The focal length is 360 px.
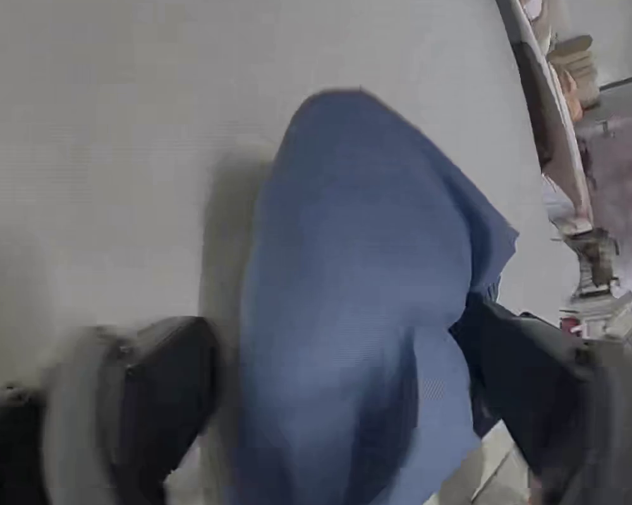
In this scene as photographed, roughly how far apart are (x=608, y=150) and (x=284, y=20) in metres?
7.770

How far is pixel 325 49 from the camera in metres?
0.173

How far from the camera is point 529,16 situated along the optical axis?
2.169 metres

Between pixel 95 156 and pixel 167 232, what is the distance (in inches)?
1.28

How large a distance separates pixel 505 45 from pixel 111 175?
3.006ft

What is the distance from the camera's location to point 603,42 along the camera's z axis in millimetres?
2909

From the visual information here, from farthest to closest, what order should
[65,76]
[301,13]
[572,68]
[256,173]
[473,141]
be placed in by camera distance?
1. [572,68]
2. [473,141]
3. [301,13]
4. [256,173]
5. [65,76]

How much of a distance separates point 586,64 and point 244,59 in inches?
204.81

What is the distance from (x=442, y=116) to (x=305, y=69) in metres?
0.176

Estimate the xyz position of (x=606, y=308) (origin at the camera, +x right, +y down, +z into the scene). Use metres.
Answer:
(2.342, 0.626, 2.339)

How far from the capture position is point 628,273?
538.5 cm

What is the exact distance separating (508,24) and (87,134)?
222.5 centimetres

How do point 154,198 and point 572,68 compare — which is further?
point 572,68

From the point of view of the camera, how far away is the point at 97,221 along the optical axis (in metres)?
0.093

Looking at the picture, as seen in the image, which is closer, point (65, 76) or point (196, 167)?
point (65, 76)

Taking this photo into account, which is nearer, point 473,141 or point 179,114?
point 179,114

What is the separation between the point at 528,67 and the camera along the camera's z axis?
1459 millimetres

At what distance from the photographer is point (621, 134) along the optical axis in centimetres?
482.3

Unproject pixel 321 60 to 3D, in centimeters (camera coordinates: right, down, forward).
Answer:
(0.1, -10.1, 17.1)

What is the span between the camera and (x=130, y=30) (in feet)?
0.320

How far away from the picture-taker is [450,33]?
0.351 m

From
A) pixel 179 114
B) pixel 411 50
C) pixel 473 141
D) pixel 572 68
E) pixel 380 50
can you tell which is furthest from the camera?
pixel 572 68

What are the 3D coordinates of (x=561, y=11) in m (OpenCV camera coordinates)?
(2.462, -2.307, 2.417)
